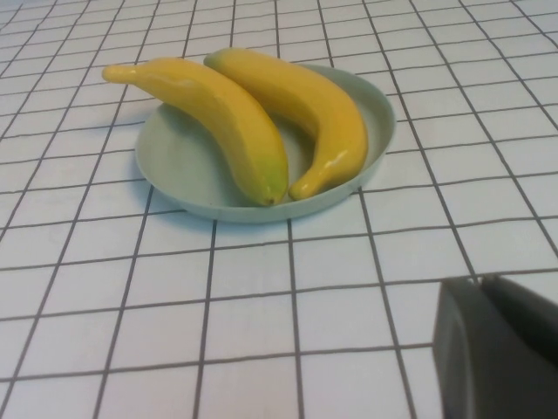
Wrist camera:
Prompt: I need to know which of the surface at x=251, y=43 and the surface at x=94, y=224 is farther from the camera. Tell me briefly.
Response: The surface at x=251, y=43, I'd say.

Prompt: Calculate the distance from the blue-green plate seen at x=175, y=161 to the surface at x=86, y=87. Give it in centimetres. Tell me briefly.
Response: Around 19.1 cm.

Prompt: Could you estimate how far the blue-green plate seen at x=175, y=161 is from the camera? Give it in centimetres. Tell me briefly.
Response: About 41.0 cm from the camera.

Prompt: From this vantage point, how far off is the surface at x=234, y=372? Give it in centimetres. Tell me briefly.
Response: Estimated at 26.6 cm.

